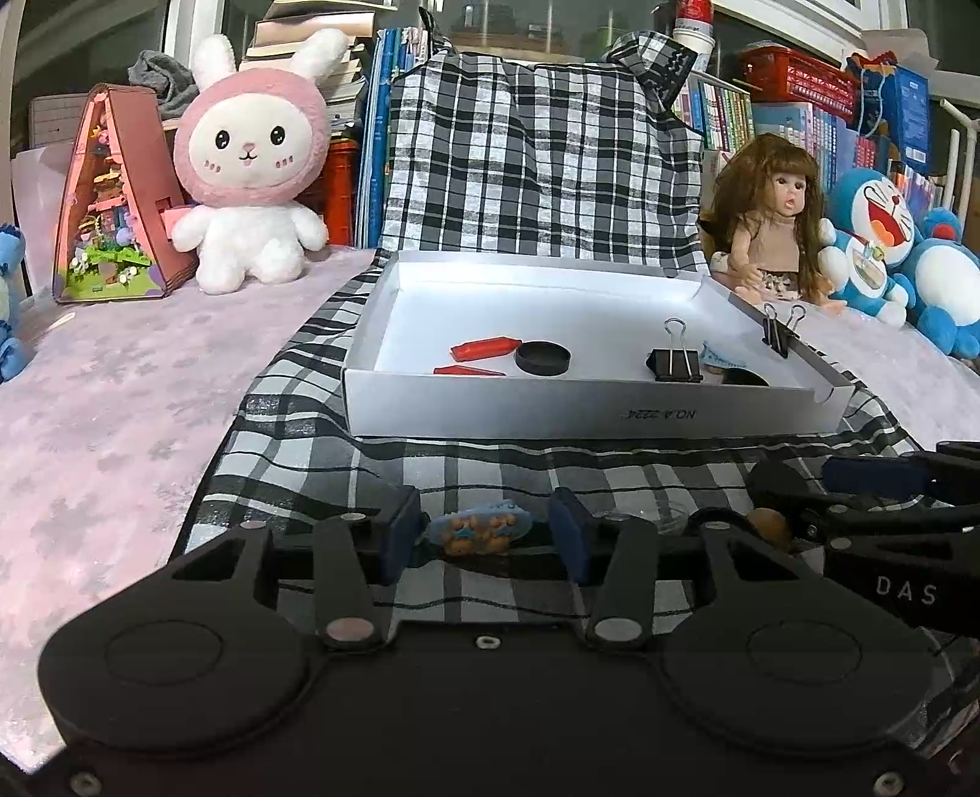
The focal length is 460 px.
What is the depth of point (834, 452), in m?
0.215
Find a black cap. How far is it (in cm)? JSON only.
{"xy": [542, 359], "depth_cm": 27.8}
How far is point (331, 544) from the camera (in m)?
0.084
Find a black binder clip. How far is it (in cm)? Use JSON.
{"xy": [674, 362], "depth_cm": 27.4}
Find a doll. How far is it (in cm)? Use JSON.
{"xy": [773, 227], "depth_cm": 48.8}
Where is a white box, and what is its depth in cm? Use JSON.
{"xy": [588, 411], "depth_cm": 21.0}
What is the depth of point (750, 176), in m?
0.463
